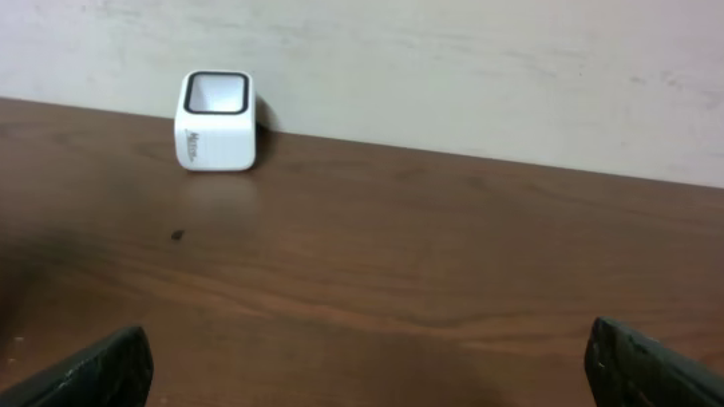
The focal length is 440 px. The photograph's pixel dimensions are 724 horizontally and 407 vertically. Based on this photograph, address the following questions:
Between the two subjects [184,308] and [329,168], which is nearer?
[184,308]

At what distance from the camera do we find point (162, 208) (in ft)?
1.415

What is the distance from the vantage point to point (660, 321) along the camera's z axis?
0.355 m

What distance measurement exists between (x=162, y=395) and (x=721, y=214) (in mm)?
626

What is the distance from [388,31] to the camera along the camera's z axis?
523 millimetres

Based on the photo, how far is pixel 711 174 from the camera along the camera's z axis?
560mm

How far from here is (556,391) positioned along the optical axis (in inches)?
11.38

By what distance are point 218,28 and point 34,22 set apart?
26.5cm

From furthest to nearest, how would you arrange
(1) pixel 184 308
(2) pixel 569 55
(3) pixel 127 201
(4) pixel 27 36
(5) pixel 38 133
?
(4) pixel 27 36, (5) pixel 38 133, (2) pixel 569 55, (3) pixel 127 201, (1) pixel 184 308

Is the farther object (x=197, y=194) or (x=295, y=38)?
(x=295, y=38)

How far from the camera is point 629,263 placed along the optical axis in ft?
1.389

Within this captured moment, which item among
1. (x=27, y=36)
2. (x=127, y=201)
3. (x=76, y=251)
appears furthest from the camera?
(x=27, y=36)

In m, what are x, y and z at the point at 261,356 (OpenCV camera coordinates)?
(-0.068, 0.103, 0.292)

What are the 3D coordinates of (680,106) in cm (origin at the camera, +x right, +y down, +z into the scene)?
(38.4, -11.7, 52.0)

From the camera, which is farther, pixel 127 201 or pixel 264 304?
pixel 127 201

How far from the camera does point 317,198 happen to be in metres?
0.473

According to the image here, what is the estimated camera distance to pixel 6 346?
0.280 m

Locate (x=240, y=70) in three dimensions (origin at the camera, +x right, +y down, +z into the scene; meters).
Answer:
(-0.162, -0.177, 0.574)

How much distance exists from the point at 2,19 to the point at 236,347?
1.997 ft

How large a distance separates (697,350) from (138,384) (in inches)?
15.60

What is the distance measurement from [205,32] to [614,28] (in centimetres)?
49.2

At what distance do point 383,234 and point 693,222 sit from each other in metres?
0.373

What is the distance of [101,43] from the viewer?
582 millimetres
